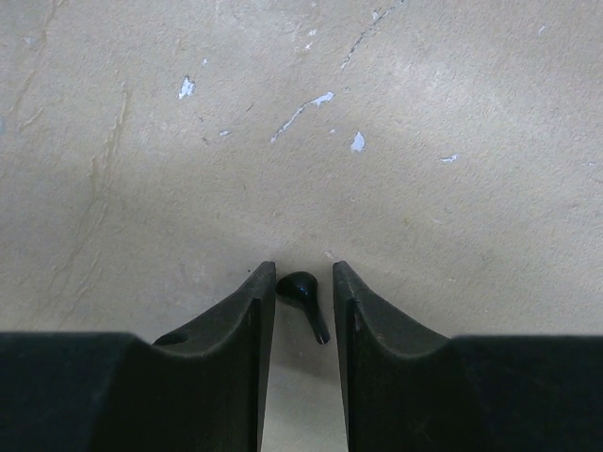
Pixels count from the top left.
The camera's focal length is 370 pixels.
The surface at column 289, row 14 lies at roughly 14.1 cm from the camera.
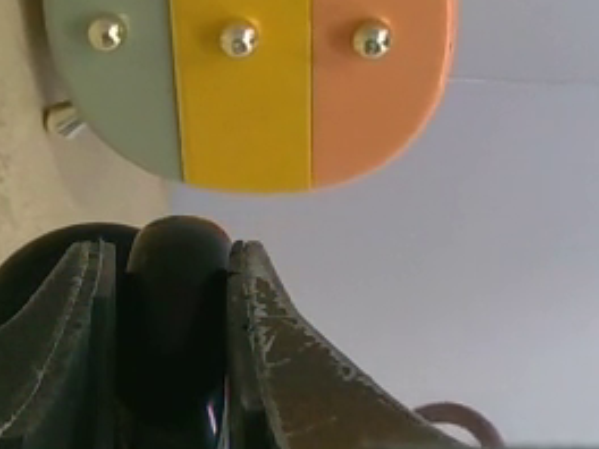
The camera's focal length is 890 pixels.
The surface at column 479, row 85 lies at roughly 100.1 cm from the camera.
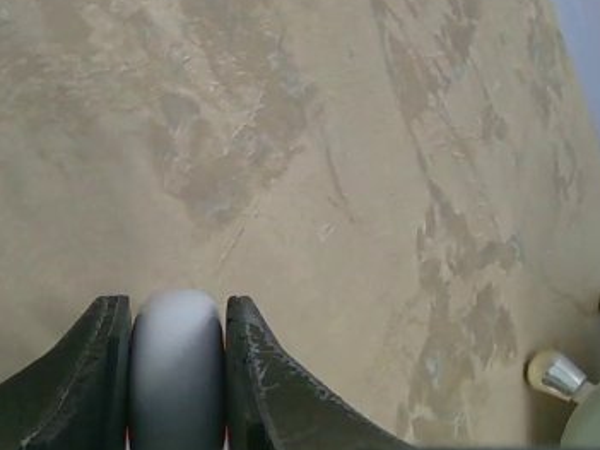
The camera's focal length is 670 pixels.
The surface at column 0, row 183 lies at roughly 16.4 cm from the camera.
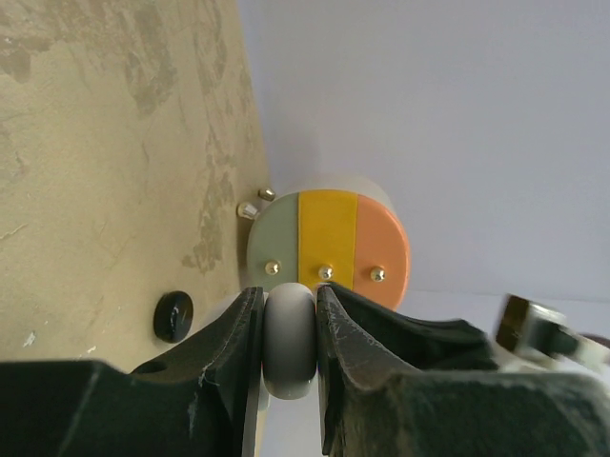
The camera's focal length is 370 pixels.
The surface at column 489, row 359 lies at roughly 24.9 cm from the camera.
